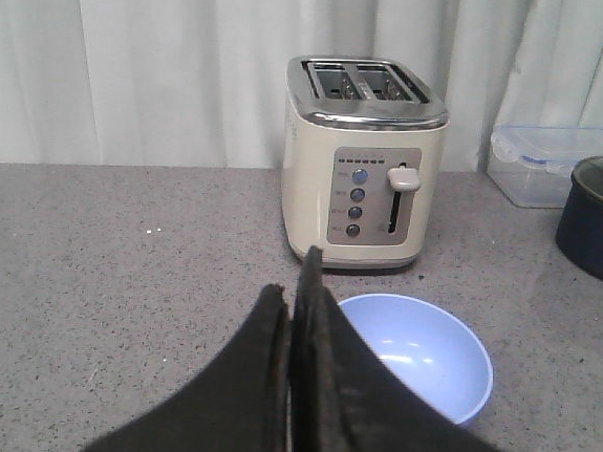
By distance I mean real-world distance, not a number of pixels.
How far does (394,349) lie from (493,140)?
0.43 metres

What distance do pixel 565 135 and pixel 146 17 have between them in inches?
23.74

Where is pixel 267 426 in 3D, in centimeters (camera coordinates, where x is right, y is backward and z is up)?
(-0.4, -6.6, -2.5)

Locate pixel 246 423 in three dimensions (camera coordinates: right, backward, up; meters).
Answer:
(-0.007, -0.065, -0.024)

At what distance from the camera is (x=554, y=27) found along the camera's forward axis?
2.290 feet

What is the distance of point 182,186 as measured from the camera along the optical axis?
2.359ft

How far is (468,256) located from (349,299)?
9.04 inches

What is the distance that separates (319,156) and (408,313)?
0.533ft

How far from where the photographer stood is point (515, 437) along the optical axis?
39.9cm

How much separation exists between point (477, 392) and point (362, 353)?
0.32 meters

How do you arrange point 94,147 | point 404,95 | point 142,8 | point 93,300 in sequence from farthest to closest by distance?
point 94,147 > point 142,8 > point 404,95 > point 93,300

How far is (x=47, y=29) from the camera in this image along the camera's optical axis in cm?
65.6

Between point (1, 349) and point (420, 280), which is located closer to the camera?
point (1, 349)

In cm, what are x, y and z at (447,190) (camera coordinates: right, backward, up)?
(21.2, -74.7, 5.2)

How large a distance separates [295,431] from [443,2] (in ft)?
2.30

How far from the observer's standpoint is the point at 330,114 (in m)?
0.47

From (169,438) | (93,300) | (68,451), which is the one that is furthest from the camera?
(93,300)

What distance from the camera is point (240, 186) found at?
0.73 metres

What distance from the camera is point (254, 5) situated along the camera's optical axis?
0.66 metres

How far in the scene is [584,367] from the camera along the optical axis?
0.46 meters

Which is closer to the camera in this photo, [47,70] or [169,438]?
[169,438]

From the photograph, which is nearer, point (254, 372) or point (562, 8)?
point (254, 372)

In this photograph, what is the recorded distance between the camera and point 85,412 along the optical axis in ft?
1.31
